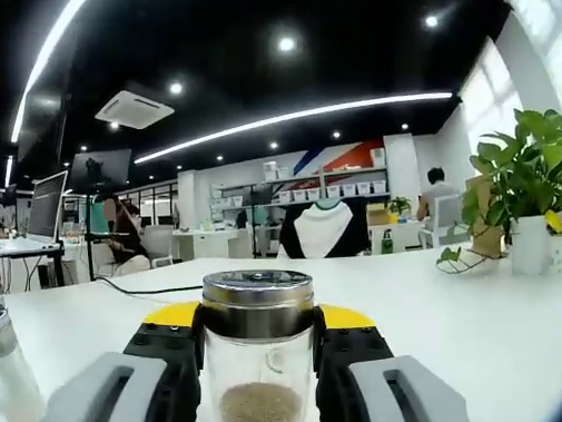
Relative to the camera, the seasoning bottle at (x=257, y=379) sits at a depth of 8.5 centimeters.
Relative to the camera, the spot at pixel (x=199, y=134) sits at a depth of 443.1 centimeters.
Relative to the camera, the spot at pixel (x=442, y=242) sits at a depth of 185.3 centimeters.
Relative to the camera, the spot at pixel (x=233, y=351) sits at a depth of 8.9 centimeters.
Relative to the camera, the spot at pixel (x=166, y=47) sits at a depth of 192.9 centimeters.
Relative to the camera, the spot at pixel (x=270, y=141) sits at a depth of 528.4 centimeters.
